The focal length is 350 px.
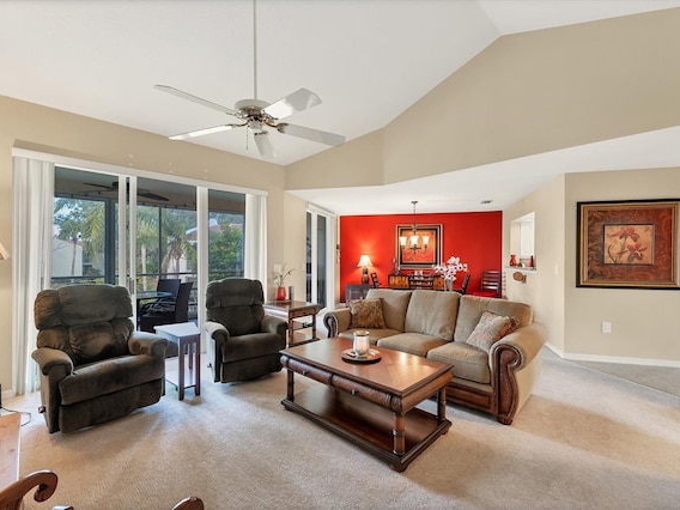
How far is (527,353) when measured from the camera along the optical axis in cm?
270

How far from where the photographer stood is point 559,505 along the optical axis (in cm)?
188

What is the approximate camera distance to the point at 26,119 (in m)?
3.37

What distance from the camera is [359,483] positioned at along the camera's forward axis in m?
2.10

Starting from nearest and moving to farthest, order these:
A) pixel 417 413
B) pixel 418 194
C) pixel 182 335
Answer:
1. pixel 417 413
2. pixel 182 335
3. pixel 418 194

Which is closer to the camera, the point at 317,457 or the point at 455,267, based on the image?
the point at 317,457

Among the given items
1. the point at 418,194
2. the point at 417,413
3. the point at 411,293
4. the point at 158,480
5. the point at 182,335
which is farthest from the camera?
the point at 418,194

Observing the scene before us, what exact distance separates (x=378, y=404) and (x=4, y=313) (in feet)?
11.6

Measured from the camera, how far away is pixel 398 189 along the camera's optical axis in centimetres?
543

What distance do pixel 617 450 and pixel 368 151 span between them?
4342 mm

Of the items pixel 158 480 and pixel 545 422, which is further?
pixel 545 422

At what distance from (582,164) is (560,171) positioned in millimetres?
376

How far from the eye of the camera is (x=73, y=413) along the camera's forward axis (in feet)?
8.61

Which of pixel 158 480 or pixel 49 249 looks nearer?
pixel 158 480

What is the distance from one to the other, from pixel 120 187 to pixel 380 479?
4.00 meters

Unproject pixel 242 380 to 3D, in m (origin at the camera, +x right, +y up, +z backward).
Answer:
(-1.00, -1.29, -3.61)

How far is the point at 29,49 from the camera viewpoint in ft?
9.10

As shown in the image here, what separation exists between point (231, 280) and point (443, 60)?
3.48 metres

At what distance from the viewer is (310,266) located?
745 cm

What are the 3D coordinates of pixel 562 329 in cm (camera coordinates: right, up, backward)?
(296, -99, -452)

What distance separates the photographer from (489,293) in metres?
7.56

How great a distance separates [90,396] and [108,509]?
3.42 ft

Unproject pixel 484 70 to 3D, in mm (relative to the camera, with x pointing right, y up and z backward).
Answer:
(1601, 2048, -3784)
